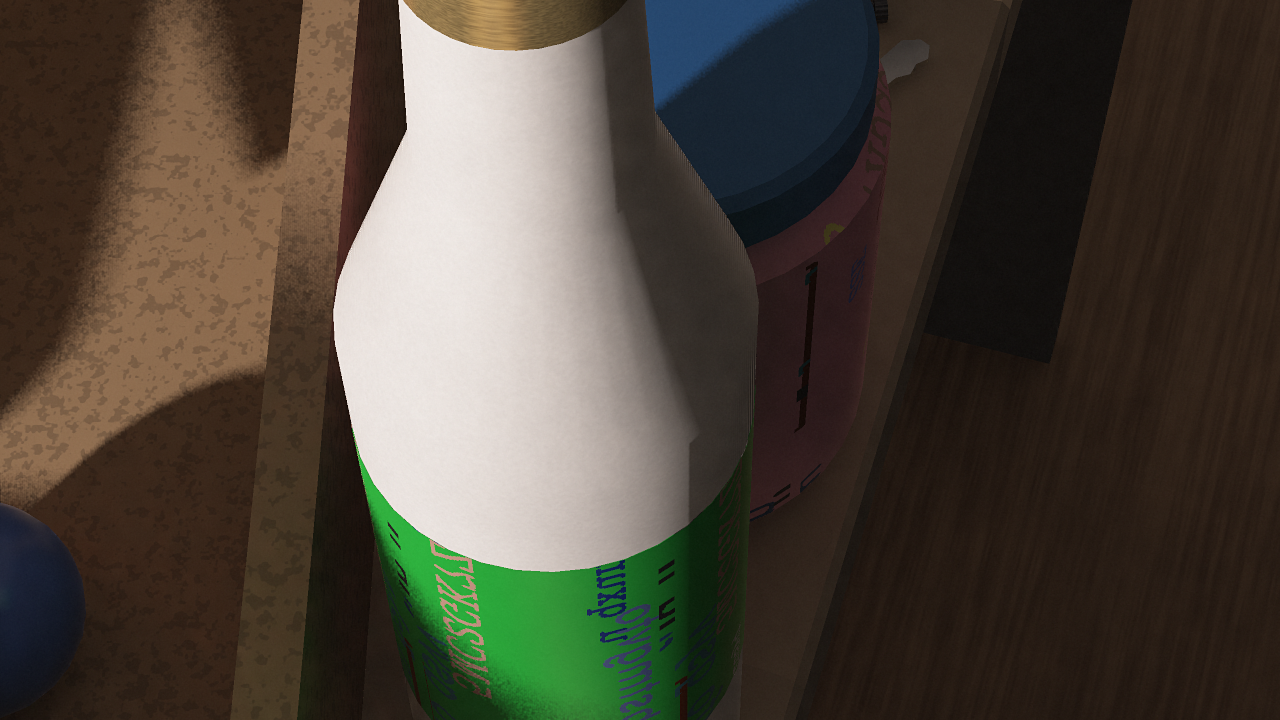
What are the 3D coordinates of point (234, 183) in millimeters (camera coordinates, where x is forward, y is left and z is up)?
(549, 85, 37)

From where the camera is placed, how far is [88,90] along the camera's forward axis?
0.563 m

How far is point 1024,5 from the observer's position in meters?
1.270

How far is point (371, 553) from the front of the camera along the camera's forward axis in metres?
0.502

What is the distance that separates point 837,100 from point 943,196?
0.415 feet

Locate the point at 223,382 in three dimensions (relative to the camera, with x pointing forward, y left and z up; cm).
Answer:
(52.3, 8.3, -0.4)

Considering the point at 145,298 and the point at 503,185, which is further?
the point at 145,298

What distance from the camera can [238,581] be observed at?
0.500 meters

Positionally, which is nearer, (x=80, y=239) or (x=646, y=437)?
(x=646, y=437)

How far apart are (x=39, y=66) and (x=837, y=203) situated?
21.1 centimetres

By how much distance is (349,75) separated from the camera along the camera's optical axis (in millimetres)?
473

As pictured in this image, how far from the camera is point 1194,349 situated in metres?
1.524

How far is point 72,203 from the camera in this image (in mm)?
547

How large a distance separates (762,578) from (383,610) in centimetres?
7.2

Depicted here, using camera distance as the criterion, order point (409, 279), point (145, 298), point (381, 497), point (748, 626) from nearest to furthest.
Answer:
point (409, 279), point (381, 497), point (748, 626), point (145, 298)

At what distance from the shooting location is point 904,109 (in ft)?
1.841

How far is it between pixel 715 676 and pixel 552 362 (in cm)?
10.9

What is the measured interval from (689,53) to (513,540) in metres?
0.103

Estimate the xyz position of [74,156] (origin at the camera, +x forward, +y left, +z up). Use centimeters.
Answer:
(55.4, 11.9, 4.3)

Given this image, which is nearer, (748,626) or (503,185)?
(503,185)

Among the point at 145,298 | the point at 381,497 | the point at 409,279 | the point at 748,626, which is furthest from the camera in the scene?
the point at 145,298

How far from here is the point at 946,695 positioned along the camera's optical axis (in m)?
1.410

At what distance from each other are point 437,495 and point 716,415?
40 millimetres
